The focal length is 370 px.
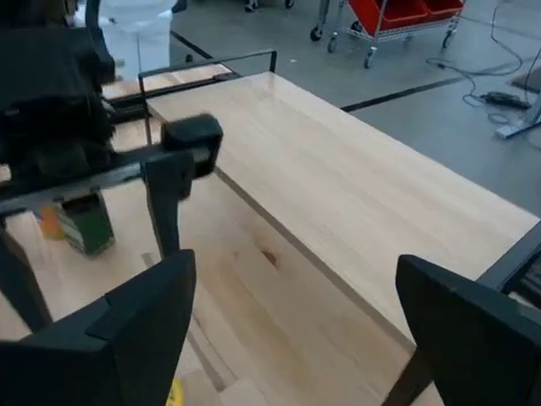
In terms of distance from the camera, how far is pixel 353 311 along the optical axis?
16.14 inches

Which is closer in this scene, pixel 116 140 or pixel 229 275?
pixel 229 275

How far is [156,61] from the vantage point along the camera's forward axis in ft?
6.105

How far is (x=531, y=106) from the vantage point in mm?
2644

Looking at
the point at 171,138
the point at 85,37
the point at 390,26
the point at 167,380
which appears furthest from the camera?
the point at 390,26

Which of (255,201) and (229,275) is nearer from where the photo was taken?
(255,201)

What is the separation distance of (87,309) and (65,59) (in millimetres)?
132

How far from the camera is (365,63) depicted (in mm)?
3002

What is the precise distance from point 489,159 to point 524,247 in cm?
210.1

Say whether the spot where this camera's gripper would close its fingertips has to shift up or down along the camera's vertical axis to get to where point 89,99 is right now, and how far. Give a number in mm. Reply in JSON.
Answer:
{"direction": "up", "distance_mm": 67}

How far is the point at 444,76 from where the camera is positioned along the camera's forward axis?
9.836 feet

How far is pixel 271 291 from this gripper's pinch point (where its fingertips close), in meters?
0.325

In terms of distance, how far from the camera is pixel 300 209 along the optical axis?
1.030ft

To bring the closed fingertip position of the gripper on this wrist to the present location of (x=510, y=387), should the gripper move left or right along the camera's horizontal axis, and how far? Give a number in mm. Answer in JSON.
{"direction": "right", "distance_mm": 34}

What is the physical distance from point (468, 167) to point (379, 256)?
2.003 meters

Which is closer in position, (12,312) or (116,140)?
(12,312)

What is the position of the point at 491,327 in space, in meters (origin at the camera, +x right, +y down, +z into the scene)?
(0.042, 0.024, 0.069)

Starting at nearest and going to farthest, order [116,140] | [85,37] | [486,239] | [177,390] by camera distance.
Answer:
[85,37]
[486,239]
[177,390]
[116,140]

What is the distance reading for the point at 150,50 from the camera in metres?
1.799

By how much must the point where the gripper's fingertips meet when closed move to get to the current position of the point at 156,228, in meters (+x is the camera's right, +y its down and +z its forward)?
(-0.075, -0.005, 0.102)

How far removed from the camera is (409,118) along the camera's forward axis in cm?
239.5

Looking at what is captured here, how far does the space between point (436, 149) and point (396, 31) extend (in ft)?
4.766

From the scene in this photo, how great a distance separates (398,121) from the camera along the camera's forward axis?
235.9cm

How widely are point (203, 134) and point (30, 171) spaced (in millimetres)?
96

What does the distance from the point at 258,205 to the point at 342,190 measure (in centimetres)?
8.0

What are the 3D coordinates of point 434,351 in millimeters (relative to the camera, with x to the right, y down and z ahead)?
(39, 36, 88)

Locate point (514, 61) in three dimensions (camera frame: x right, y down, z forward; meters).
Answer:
(2.246, -1.302, 3.388)
